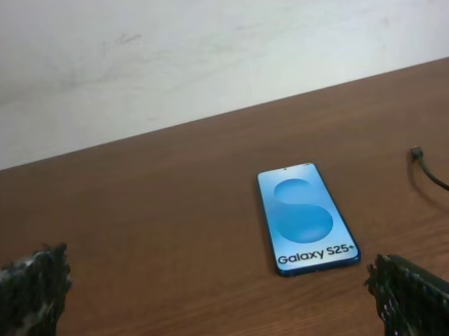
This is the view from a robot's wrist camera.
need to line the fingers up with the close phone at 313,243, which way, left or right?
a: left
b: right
b: right
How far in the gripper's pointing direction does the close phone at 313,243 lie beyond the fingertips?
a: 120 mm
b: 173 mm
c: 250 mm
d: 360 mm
b: 173 mm
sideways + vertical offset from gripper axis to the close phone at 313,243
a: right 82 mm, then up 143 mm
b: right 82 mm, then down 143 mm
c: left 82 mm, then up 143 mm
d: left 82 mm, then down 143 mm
b: right 82 mm, then down 143 mm
